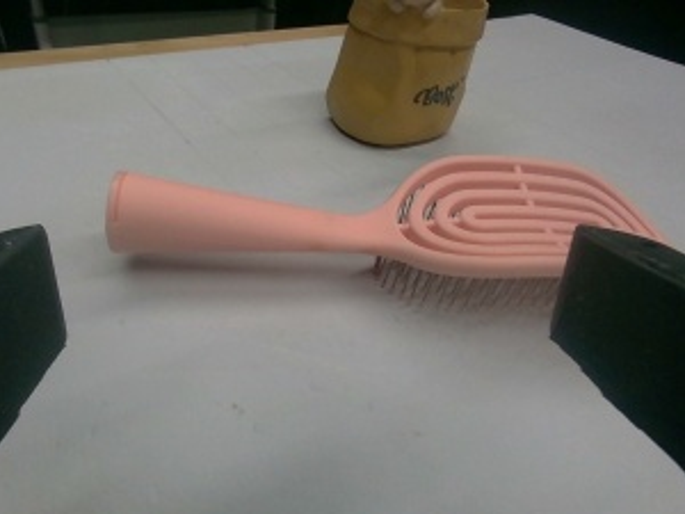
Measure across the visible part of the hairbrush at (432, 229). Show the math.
True size ~ 22.0 cm
Endpoints: (106, 229), (654, 229)
Size in pixels = 654 - 106 = 548 px
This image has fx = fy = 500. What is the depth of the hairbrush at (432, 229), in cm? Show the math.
Distance from the camera = focal length * true size / size in pixels = 500 * 22.0 / 548 = 20.1 cm
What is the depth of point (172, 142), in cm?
28.6
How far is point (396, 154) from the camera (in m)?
0.30
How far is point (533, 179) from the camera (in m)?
0.21
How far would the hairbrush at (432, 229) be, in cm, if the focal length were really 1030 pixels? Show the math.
Distance from the camera = focal length * true size / size in pixels = 1030 * 22.0 / 548 = 41.4 cm
